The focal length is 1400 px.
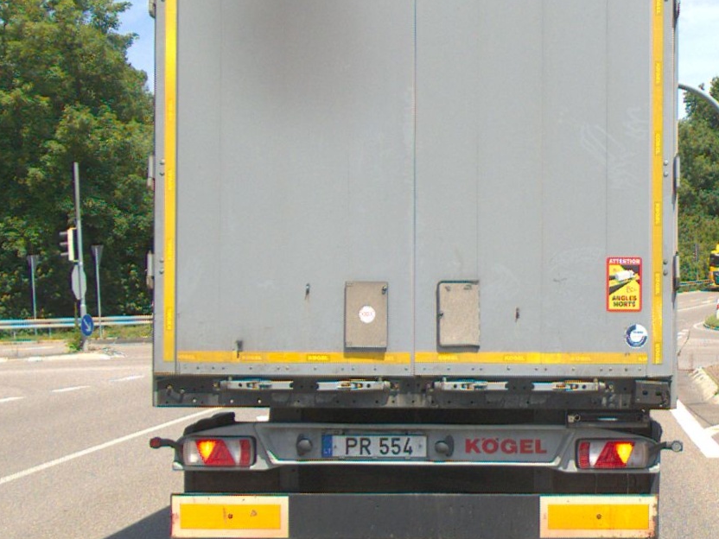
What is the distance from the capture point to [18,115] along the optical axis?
5681 centimetres

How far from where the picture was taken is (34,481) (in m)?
12.5

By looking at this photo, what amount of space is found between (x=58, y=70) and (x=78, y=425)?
44.3 m

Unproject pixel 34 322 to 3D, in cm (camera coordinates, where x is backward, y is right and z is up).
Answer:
(-5422, -1202, -192)

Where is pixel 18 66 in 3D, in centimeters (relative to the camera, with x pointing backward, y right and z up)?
(-5611, -1300, 744)

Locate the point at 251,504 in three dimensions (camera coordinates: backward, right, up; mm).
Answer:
(-6907, -516, -1096)

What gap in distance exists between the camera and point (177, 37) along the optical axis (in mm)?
6849

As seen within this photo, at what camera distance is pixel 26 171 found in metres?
56.4

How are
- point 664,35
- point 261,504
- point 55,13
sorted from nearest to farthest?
point 664,35, point 261,504, point 55,13

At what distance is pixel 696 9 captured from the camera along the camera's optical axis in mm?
6447

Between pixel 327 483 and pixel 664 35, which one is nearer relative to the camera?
pixel 664 35

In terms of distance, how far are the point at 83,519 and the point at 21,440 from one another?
21.1ft

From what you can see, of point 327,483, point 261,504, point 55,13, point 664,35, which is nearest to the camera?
point 664,35

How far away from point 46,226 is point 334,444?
5182 centimetres

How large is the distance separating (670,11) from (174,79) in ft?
7.84

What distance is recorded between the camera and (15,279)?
186ft

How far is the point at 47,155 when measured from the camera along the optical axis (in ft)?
188

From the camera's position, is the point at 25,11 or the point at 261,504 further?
the point at 25,11

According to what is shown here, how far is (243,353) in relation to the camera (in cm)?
687

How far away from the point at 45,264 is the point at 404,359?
5191 centimetres

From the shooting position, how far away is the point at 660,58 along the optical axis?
21.4 feet

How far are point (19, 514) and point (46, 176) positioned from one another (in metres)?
46.9

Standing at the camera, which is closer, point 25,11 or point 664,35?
point 664,35
